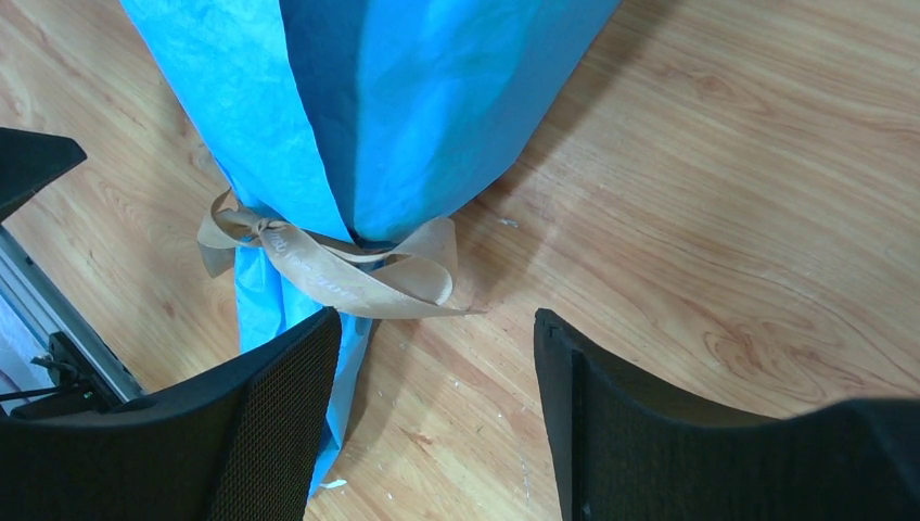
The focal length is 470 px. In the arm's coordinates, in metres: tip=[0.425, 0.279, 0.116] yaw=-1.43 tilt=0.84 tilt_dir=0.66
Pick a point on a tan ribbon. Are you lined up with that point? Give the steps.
Tan ribbon: pixel (404, 290)
Going straight down, the gripper lands at: (534, 272)
Gap right in the image ≈ -0.040 m
Gap up in the image ≈ -0.003 m
Image right, in the arm's axes = (cos(yaw), sin(yaw)) = (cos(-1.43), sin(-1.43)) = (0.140, -0.990)
Image up, in the arm's axes = (-sin(yaw), cos(yaw)) = (0.990, 0.140)
Move = gap right × image right + gap up × image up = -0.040 × (0.140, -0.990) + (-0.003) × (0.990, 0.140) = (-0.009, 0.039) m
Target = tip + move = (0.425, 0.279) + (-0.009, 0.039) = (0.416, 0.318) m
Length of the move = √((-0.009)² + 0.039²) = 0.040 m
Lined up (within 0.02 m)? 0.040 ≥ 0.02, so no
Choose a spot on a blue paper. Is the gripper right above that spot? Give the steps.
Blue paper: pixel (366, 103)
Going straight down, the gripper lands at: (534, 272)
Gap right in the image ≈ -0.029 m
Gap up in the image ≈ 0.069 m
Image right, in the arm's axes = (cos(yaw), sin(yaw)) = (cos(-1.43), sin(-1.43)) = (0.140, -0.990)
Image up, in the arm's axes = (-sin(yaw), cos(yaw)) = (0.990, 0.140)
Move = gap right × image right + gap up × image up = -0.029 × (0.140, -0.990) + 0.069 × (0.990, 0.140) = (0.064, 0.038) m
Target = tip + move = (0.425, 0.279) + (0.064, 0.038) = (0.489, 0.317) m
Length of the move = √(0.064² + 0.038²) = 0.074 m
Lined up (within 0.02 m)? 0.074 ≥ 0.02, so no
